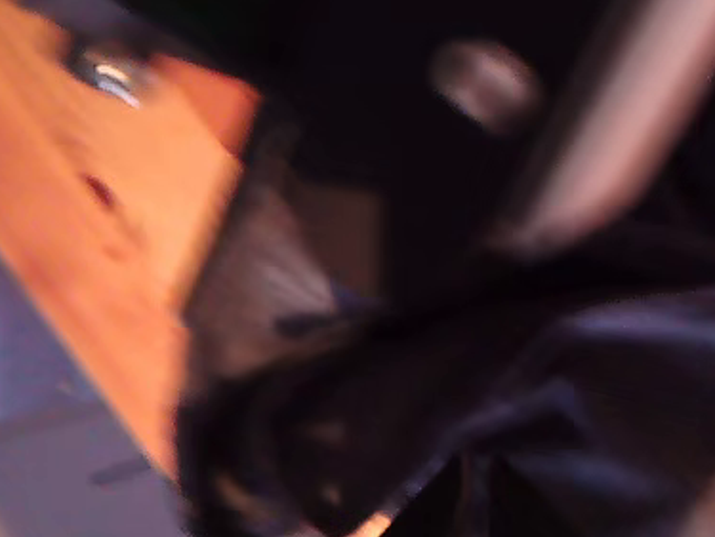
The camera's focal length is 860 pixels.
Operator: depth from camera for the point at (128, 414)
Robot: 11.8 inches
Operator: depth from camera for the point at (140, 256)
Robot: 11.6 inches
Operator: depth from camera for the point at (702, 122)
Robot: 8.7 inches
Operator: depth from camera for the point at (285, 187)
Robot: 6.9 inches
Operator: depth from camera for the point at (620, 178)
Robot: 3.1 inches
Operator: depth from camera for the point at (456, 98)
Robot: 3.3 inches
